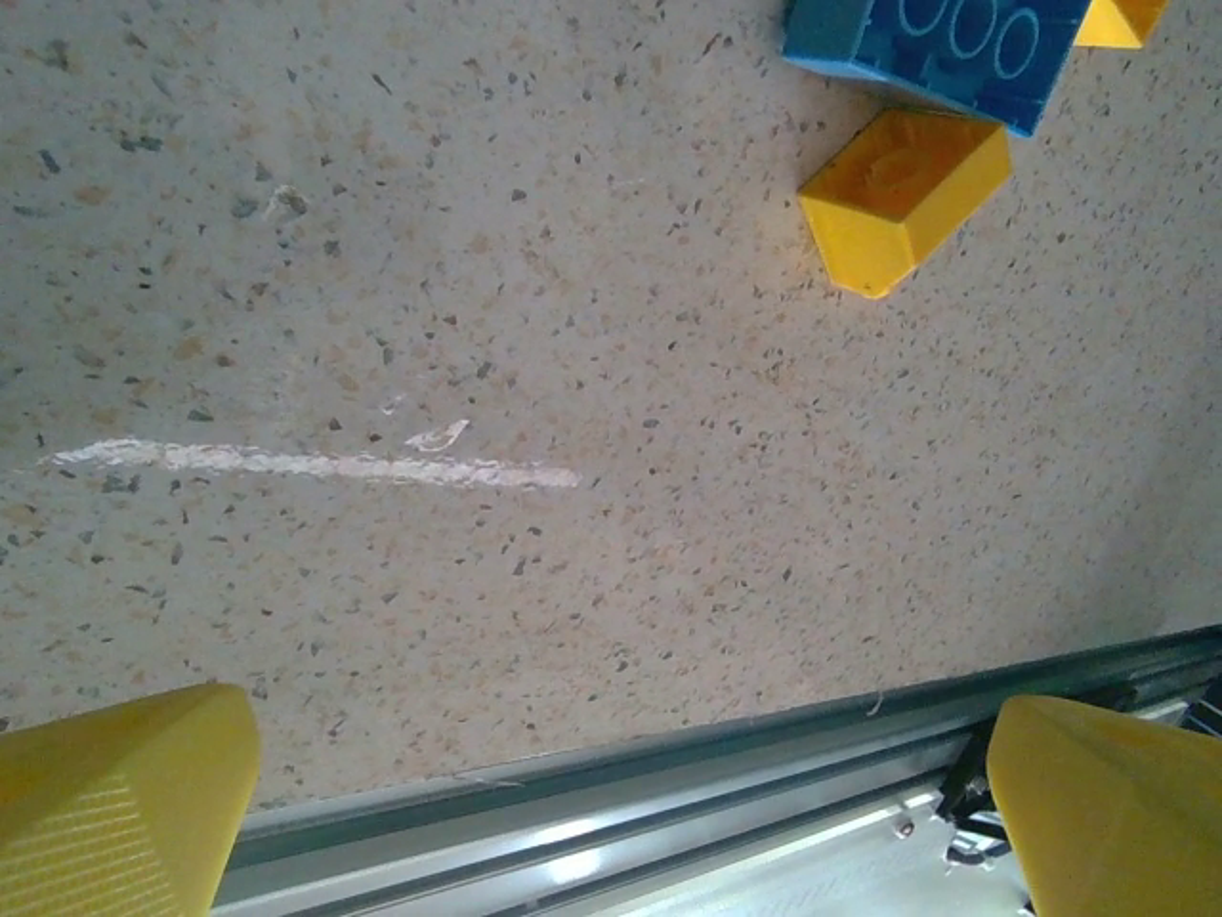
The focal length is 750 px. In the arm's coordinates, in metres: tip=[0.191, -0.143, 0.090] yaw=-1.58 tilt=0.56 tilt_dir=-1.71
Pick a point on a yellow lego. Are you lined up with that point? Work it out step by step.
Yellow lego: at (905, 182)
Going straight down, the gripper lands at: (413, 450)
Error right in the picture ≈ 0.107 m
Error up in the picture ≈ 0.046 m
Picture right, in the arm's axes = (cos(yaw), sin(yaw)) = (cos(-1.58), sin(-1.58)) = (-0.009, -1.000)
Picture up, in the arm's axes = (-sin(yaw), cos(yaw)) = (1.000, -0.009)
Move = error right * picture right + error up * picture up = 0.107 * (-0.009, -1.000) + 0.046 * (1.000, -0.009) = (0.045, -0.107) m
New position = tip + move = (0.191, -0.143) + (0.045, -0.107) = (0.236, -0.250) m
Length of the move = sqrt(0.045^2 + (-0.107)^2) = 0.116 m
Lined up (within 0.02 m)? 0.116 >= 0.02, so no
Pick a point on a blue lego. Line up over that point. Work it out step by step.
Blue lego: at (986, 58)
Going straight down, the gripper lands at: (413, 450)
Error right in the picture ≈ 0.125 m
Error up in the picture ≈ 0.069 m
Picture right, in the arm's axes = (cos(yaw), sin(yaw)) = (cos(-1.58), sin(-1.58)) = (-0.009, -1.000)
Picture up, in the arm's axes = (-sin(yaw), cos(yaw)) = (1.000, -0.009)
Move = error right * picture right + error up * picture up = 0.125 * (-0.009, -1.000) + 0.069 * (1.000, -0.009) = (0.068, -0.126) m
New position = tip + move = (0.191, -0.143) + (0.068, -0.126) = (0.259, -0.269) m
Length of the move = sqrt(0.068^2 + (-0.126)^2) = 0.143 m
Lined up before the move (within 0.02 m)? 0.143 >= 0.02, so no
